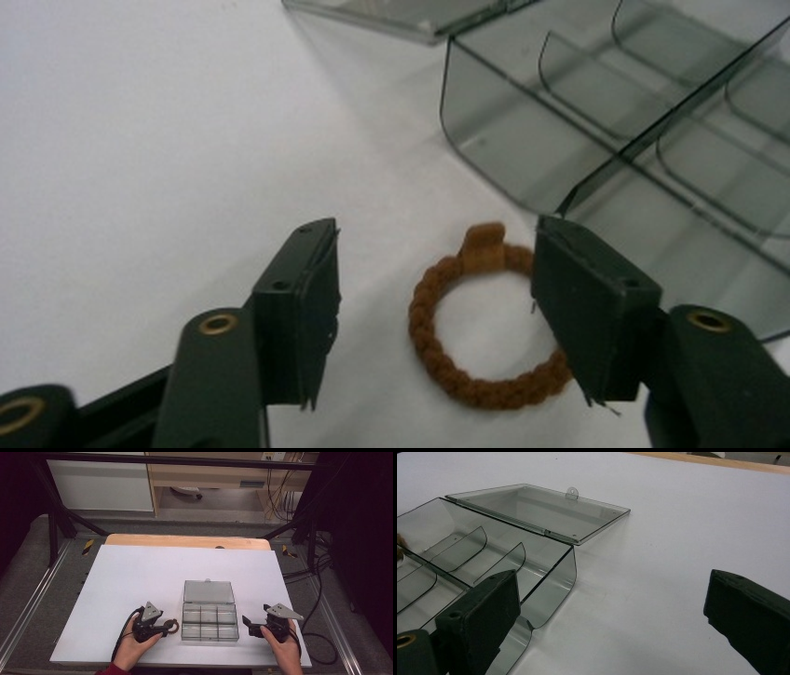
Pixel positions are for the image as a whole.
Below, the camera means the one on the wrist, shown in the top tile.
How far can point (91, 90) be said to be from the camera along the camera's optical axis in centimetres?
17.5

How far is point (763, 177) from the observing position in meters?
0.161

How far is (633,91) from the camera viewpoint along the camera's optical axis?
0.188 m

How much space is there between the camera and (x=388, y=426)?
10.9cm

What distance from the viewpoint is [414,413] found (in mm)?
111

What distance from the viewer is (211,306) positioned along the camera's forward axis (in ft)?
0.409

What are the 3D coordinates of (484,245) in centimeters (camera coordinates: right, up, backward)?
(2.9, -0.7, -12.9)

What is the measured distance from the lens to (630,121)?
0.581ft

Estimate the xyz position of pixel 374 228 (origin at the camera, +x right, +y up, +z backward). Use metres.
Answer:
(-0.008, -0.002, -0.142)

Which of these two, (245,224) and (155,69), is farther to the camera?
(155,69)

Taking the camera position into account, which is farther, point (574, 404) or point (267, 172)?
point (267, 172)

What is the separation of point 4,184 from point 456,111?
0.167 meters

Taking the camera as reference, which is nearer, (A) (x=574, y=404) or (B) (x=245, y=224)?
(A) (x=574, y=404)

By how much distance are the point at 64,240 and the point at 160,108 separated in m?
0.066

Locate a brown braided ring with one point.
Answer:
[426, 327]

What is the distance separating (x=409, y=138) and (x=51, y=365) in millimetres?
138

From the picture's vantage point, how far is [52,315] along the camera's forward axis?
12.1 cm

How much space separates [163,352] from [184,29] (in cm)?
16.5
